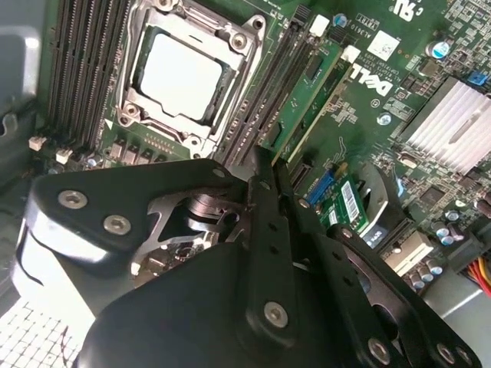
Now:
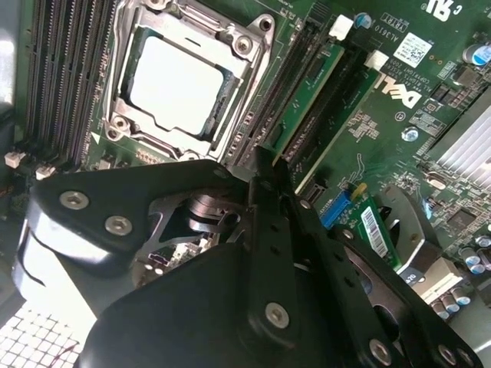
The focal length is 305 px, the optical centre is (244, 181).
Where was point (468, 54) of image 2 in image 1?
[429, 49]
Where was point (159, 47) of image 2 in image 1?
[166, 43]
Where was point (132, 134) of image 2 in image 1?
[141, 120]
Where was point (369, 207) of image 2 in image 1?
[347, 181]
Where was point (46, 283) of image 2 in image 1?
on the gripper
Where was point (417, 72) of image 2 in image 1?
[388, 64]
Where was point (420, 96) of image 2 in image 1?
[391, 85]
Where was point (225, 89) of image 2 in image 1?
[223, 79]
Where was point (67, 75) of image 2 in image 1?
[85, 68]
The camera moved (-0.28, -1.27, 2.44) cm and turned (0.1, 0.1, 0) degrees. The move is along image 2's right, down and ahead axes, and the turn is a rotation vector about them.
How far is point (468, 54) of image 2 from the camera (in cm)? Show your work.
In image 1: (429, 49)
Lens distortion: small
With the camera's turn undone = (429, 49) rotated by (-0.1, -0.1, 0) degrees = (428, 50)
Disparity in x = 428 − 468 = -40 px
Pixels from centre = 428 − 244 = 184 px
Depth = (focal length × move right − pixels from centre × move ahead) ÷ disparity = (305 × (-0.28) − 184 × 2.44) ÷ (-40) = (-85.4 − 448.96) ÷ (-40) = -534.36 ÷ (-40) = 13.4 cm
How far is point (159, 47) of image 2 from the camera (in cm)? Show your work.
In image 1: (166, 43)
Lens distortion: small
With the camera's turn undone = (166, 43) rotated by (-0.1, -0.1, 0) degrees = (165, 44)
Disparity in x = 165 − 159 = 6 px, too small to triangulate
Depth ≈ 15.0 cm
